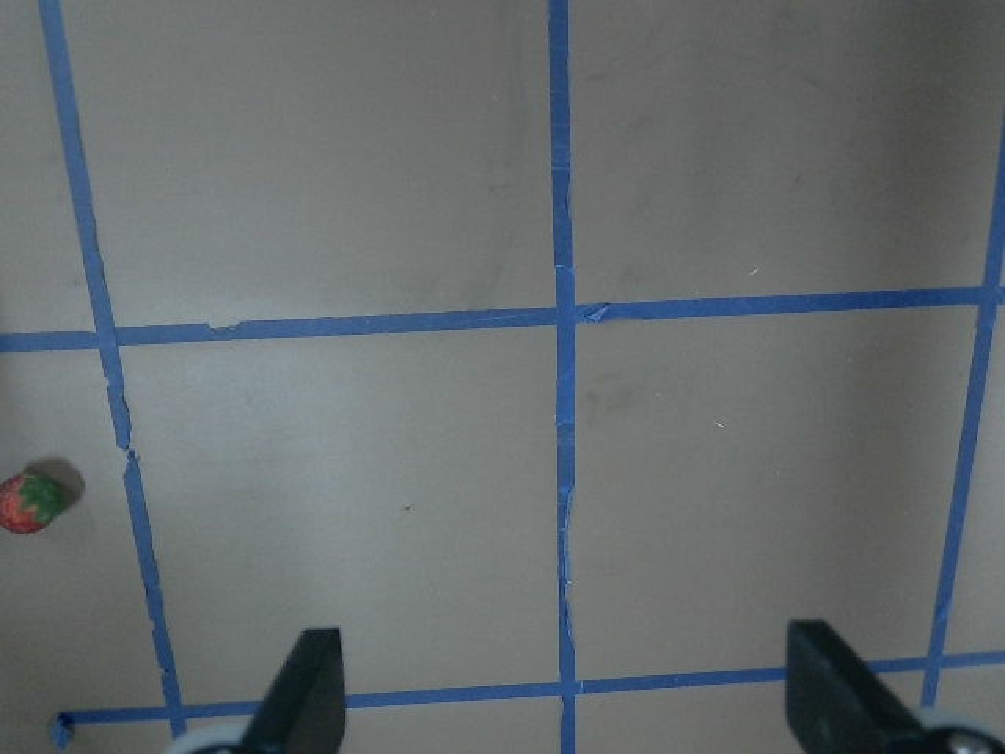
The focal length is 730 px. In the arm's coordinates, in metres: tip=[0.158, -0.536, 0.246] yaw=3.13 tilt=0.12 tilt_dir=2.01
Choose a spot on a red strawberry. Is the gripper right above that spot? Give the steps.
Red strawberry: pixel (33, 498)
Going straight down, the gripper lands at: (507, 391)
Offset right in the picture: about -0.250 m
Offset up in the picture: about -0.043 m
Picture right, in the arm's axes = (cos(yaw), sin(yaw)) = (cos(3.13), sin(3.13)) = (-1.000, 0.012)
Picture up, in the arm's axes = (-sin(yaw), cos(yaw)) = (-0.012, -1.000)
Move = offset right * picture right + offset up * picture up = -0.250 * (-1.000, 0.012) + (-0.043) * (-0.012, -1.000) = (0.251, 0.040) m
New position = tip + move = (0.158, -0.536) + (0.251, 0.040) = (0.409, -0.496) m
Length of the move = sqrt(0.251^2 + 0.040^2) = 0.254 m
Lined up (within 0.02 m)? 0.254 >= 0.02, so no
